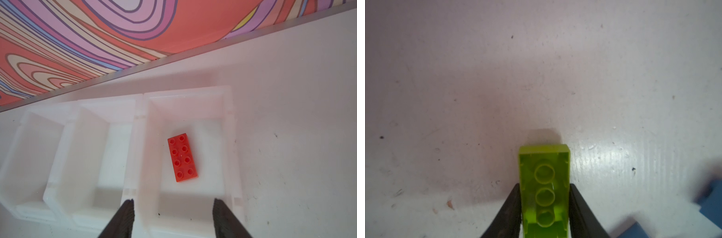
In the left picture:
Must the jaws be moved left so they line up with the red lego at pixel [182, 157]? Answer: no
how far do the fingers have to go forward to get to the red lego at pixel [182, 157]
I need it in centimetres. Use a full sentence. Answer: Along the tool axis, the red lego at pixel [182, 157] sits beyond the tool tip by 12.2 centimetres.
